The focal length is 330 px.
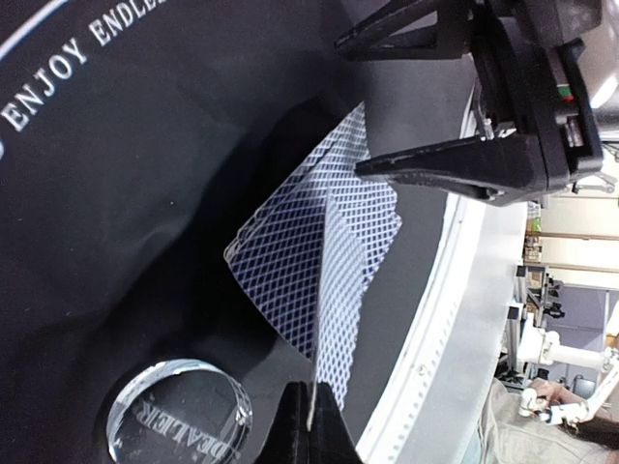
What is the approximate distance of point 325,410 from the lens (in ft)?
0.241

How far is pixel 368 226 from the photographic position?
0.154m

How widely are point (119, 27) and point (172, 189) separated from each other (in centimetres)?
5.9

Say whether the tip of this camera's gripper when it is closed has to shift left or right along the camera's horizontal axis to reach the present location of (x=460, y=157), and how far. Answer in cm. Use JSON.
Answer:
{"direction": "right", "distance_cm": 5.7}

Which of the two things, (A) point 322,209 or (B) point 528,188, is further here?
(A) point 322,209

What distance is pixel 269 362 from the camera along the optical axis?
0.135 m

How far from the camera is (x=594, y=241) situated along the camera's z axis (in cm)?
332.9

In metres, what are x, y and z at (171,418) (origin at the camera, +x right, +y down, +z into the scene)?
(-0.048, 0.068, 0.098)

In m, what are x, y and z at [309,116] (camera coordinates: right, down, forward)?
(0.001, -0.052, 0.147)

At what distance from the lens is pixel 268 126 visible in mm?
130

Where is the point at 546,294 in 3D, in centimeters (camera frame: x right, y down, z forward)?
(249.9, 68.9, 275.5)

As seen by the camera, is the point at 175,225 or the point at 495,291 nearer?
the point at 175,225

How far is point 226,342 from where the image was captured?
4.71 inches

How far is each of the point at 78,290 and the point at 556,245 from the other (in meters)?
5.149

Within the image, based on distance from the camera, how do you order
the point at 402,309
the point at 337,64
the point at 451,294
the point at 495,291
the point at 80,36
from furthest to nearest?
the point at 495,291
the point at 451,294
the point at 402,309
the point at 337,64
the point at 80,36

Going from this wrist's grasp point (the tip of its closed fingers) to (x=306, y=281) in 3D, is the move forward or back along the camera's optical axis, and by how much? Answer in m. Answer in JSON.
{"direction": "forward", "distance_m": 0.033}

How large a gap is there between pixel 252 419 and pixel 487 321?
0.446 m

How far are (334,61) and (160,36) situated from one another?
0.095m

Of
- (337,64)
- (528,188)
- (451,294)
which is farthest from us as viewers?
(451,294)

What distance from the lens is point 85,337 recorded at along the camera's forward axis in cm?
8.2

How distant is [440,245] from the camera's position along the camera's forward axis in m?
0.267

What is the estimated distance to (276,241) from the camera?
0.405 ft

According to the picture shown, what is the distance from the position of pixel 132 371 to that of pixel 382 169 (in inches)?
4.86

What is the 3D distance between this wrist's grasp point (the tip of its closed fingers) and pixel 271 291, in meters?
0.041

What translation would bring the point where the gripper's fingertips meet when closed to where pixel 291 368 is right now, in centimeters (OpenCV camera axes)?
(-0.7, 1.4, 5.1)

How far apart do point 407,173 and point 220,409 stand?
0.121 meters
